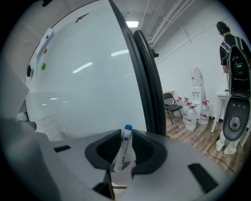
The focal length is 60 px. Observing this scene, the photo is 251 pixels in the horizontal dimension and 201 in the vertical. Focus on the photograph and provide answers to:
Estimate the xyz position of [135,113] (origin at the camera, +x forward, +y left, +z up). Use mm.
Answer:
(108, -17, -25)

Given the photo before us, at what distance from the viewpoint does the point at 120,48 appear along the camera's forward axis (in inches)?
3.74

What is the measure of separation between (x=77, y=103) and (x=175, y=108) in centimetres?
182.1

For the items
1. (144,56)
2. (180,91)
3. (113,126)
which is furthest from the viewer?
(180,91)

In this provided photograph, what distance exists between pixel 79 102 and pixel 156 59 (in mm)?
3664

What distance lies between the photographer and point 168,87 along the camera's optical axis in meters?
2.281

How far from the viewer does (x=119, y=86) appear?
0.337ft

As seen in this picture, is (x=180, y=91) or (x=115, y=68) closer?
(x=115, y=68)

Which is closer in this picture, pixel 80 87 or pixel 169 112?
pixel 80 87

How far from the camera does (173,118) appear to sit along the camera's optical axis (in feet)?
5.176

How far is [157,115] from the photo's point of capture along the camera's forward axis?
0.102 m

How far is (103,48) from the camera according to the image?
9.4 cm

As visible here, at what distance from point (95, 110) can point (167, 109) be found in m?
1.844

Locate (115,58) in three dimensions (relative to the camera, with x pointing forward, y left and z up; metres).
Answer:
(0.097, 0.021, 0.079)

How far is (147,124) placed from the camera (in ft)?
0.358

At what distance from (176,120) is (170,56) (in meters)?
2.394

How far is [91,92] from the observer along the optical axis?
0.338ft
